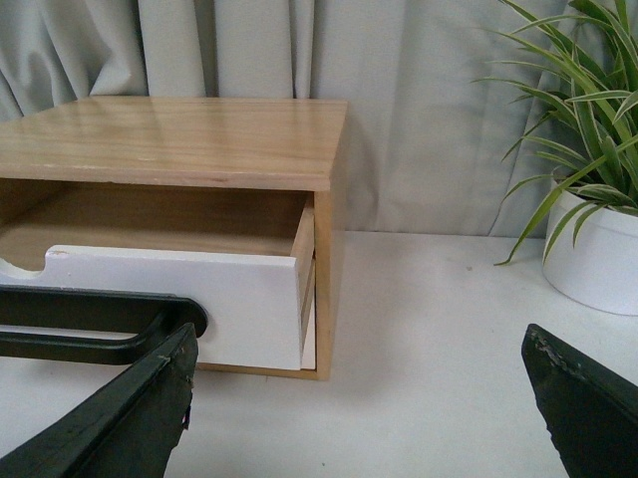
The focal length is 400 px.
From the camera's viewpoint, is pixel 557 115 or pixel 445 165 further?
pixel 445 165

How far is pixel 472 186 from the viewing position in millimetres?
581

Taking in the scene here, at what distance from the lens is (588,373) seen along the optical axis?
3.08 inches

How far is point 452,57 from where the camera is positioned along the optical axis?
0.49 metres

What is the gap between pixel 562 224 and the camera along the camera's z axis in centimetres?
45.9

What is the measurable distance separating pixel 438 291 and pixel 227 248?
11.21 inches

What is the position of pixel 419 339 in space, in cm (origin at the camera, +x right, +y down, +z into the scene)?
(11.0, 10.5, 43.6)

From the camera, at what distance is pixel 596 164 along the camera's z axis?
1.431 ft

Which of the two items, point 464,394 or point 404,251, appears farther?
point 404,251

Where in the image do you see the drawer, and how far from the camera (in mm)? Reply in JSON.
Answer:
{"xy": [199, 290], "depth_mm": 216}

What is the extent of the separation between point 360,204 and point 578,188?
28.4cm

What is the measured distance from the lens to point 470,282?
52.3 cm

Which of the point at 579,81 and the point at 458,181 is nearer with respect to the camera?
the point at 579,81

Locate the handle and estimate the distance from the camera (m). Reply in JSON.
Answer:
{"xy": [90, 325], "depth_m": 0.230}

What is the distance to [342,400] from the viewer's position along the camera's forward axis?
36.6 centimetres

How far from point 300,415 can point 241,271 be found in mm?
204

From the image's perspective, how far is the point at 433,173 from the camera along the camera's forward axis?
22.63 inches

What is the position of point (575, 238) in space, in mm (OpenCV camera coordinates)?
(289, -6, 443)

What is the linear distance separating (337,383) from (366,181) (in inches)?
12.25
